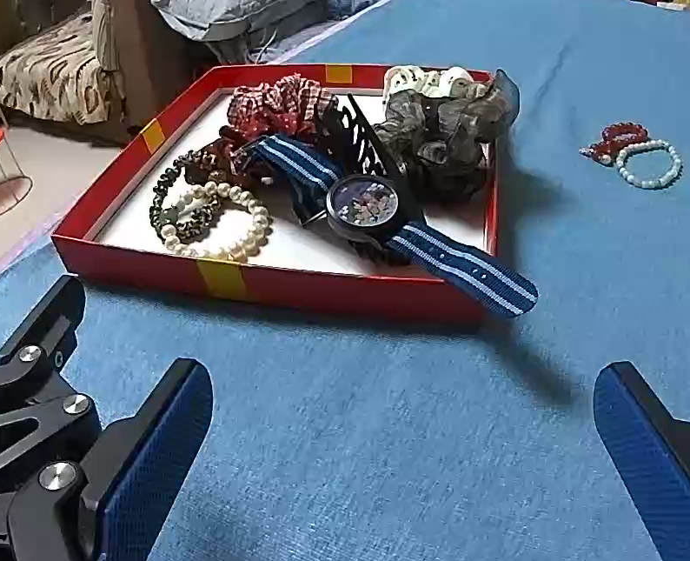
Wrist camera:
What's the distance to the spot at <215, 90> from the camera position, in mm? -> In camera coordinates, the spot at <215, 90> has a depth of 482 millimetres.
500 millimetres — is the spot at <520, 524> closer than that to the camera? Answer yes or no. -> yes
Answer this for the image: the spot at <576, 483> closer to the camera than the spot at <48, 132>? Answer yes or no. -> yes
